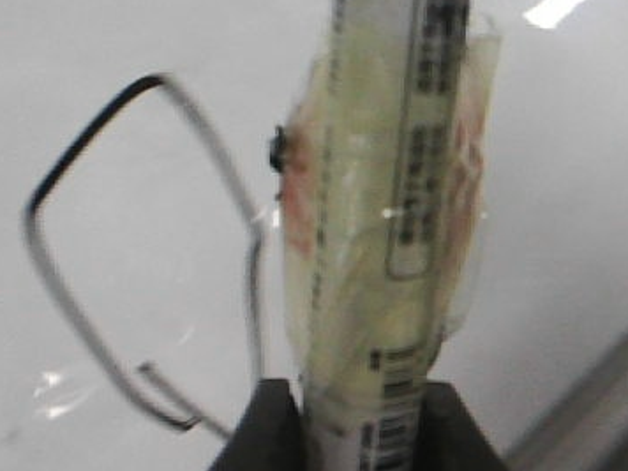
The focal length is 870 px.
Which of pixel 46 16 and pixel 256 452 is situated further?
pixel 46 16

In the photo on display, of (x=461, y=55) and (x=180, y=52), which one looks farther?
(x=180, y=52)

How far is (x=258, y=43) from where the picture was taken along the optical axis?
0.707ft

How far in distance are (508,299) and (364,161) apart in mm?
154

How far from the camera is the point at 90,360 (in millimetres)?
192

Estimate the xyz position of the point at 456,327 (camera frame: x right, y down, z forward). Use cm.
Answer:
(3.6, 2.3, 22.2)

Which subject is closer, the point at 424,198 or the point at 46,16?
the point at 424,198

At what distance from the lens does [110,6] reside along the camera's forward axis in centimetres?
20.5

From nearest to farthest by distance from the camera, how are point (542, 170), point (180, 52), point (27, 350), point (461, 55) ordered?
point (461, 55) → point (27, 350) → point (180, 52) → point (542, 170)

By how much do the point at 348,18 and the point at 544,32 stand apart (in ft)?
0.59

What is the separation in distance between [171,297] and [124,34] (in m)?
0.06

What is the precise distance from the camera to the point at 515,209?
234mm

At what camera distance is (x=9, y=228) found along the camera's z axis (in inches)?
7.48

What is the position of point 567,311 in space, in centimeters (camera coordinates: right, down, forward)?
(6.9, 2.1, 23.5)

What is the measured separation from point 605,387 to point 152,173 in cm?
13.3

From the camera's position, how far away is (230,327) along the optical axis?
7.99 inches

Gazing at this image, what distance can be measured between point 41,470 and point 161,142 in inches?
2.95

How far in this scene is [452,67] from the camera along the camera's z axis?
3.25 inches

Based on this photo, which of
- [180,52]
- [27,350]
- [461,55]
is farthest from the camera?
[180,52]

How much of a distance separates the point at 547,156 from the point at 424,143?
166mm

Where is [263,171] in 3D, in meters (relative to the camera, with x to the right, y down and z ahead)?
(-0.012, -0.015, 0.211)

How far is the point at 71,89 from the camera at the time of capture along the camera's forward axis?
19.9cm

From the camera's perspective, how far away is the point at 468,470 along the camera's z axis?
9.0 centimetres
